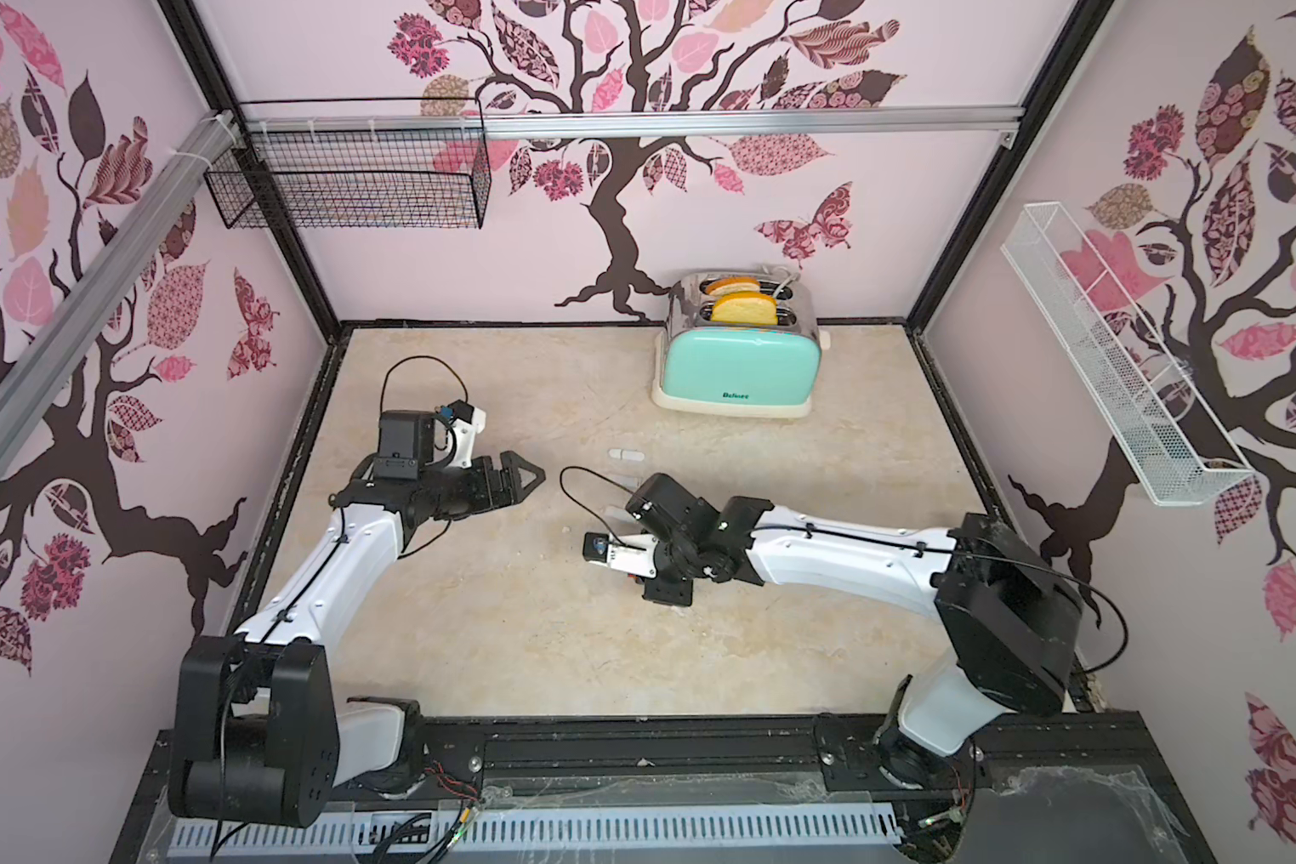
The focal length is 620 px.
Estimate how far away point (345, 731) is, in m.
0.529
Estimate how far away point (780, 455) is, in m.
1.040
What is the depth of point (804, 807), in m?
0.732
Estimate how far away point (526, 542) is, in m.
0.949
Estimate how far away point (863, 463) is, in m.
1.028
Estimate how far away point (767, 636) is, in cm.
85.3
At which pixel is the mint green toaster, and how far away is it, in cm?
(731, 347), 98.3 cm
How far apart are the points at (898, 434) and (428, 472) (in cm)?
79.6
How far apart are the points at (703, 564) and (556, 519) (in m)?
0.403
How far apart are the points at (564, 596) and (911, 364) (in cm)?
78.8
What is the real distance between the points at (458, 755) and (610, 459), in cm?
47.2
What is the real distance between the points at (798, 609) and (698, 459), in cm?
27.5
